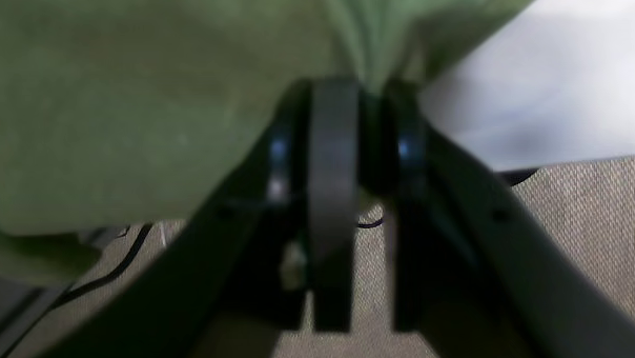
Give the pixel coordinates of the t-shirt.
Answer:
[55,1]

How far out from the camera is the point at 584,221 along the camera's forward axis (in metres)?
0.798

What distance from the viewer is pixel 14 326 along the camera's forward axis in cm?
37.7

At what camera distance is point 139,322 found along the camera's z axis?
6.6cm

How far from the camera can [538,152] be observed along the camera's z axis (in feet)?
0.396

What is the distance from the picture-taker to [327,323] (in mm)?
96

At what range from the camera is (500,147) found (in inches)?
4.76

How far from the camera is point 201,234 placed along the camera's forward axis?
0.263 feet
